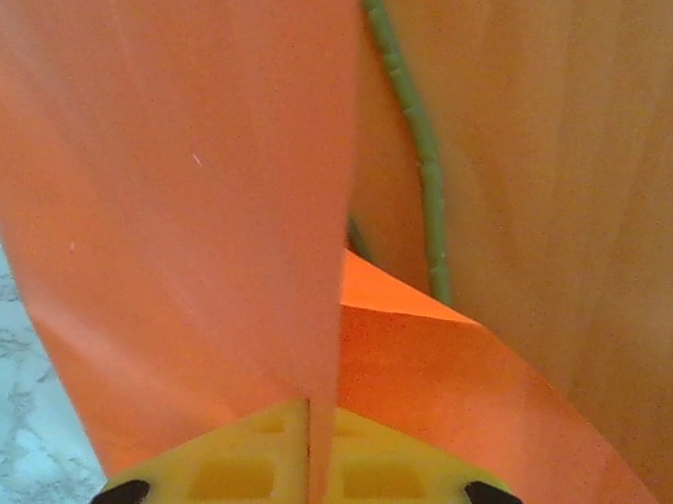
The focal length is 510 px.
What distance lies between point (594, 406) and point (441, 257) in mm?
48

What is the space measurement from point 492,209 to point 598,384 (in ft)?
0.152

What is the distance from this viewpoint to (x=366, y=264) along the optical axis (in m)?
0.116

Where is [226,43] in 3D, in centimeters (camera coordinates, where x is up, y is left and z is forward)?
(4.8, 2.6, 11.5)

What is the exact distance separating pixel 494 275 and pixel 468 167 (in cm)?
2.6

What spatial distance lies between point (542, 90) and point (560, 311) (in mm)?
49

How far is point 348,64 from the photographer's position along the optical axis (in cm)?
11.1

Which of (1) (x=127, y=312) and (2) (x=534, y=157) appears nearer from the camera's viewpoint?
(2) (x=534, y=157)

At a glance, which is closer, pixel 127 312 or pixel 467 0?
pixel 467 0

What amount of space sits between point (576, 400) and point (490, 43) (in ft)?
0.273

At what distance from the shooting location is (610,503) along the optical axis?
0.389 feet

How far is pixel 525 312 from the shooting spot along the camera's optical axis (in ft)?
0.397

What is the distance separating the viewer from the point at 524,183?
4.47 inches

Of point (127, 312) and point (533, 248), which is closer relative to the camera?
point (533, 248)

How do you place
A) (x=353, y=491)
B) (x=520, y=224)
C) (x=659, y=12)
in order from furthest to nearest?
(x=520, y=224)
(x=659, y=12)
(x=353, y=491)

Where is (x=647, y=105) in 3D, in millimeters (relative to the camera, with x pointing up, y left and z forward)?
(29, -60, 101)

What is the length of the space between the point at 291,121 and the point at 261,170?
1.3cm

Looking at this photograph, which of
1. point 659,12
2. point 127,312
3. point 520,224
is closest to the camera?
point 659,12

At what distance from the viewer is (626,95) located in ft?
0.334

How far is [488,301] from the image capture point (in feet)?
0.406

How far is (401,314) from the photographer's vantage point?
11.0cm

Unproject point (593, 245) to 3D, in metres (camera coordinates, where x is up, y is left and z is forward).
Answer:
(0.001, -0.055, 0.112)

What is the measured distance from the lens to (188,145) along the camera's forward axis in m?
0.124
